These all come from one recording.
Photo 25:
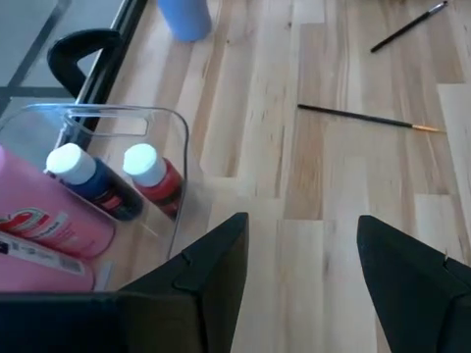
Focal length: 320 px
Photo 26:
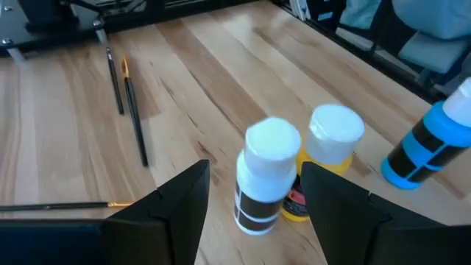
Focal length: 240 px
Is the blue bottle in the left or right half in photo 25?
left
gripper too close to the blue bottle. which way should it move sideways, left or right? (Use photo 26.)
left
